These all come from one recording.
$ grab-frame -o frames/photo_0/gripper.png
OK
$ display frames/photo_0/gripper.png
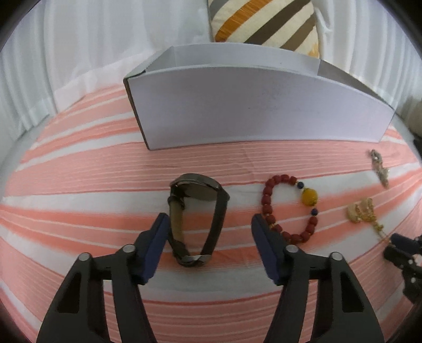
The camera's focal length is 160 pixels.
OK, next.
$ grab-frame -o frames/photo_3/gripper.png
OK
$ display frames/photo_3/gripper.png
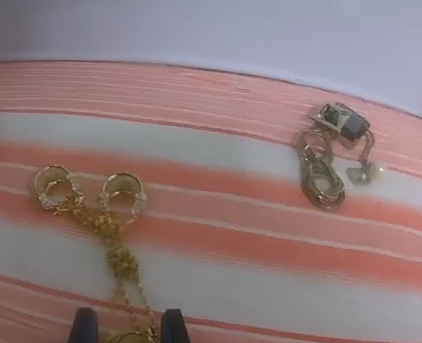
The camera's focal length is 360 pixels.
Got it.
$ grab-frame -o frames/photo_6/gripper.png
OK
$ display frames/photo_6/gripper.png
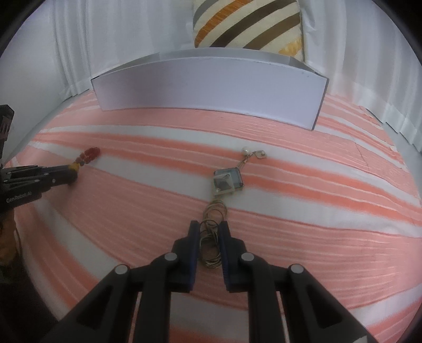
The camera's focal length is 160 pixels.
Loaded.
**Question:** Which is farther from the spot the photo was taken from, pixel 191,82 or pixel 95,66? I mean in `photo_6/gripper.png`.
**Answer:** pixel 95,66

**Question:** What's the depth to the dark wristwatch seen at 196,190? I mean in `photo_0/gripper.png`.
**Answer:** 13.0 cm

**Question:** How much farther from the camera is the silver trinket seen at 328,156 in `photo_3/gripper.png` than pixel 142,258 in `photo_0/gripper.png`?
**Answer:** 12.8 cm

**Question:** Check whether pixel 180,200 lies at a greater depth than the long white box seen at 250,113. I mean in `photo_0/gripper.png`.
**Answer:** no

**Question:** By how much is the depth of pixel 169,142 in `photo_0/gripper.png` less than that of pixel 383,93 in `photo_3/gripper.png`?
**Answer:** 5.5 cm

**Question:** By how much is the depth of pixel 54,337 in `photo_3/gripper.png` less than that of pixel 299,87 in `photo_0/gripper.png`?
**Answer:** 3.2 cm

